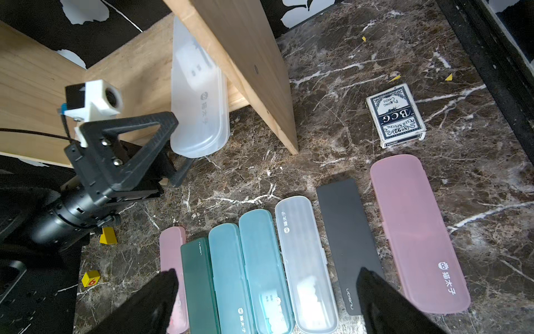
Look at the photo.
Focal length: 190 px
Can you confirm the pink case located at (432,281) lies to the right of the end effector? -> yes
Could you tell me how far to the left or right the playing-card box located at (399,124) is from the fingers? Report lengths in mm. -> right: 232 millimeters
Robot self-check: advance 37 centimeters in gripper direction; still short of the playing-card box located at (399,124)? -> no
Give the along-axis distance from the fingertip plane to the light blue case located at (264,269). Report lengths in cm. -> 19.0 centimeters
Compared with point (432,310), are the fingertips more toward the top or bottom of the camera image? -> top
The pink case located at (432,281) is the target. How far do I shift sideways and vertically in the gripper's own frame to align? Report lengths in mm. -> right: 242 millimeters, down: 164 millimeters
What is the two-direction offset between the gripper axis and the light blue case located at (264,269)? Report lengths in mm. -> left: 2 millimeters, down: 241 millimeters
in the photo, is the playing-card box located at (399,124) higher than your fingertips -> yes
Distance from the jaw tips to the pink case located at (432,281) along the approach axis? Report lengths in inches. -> 4.5 inches
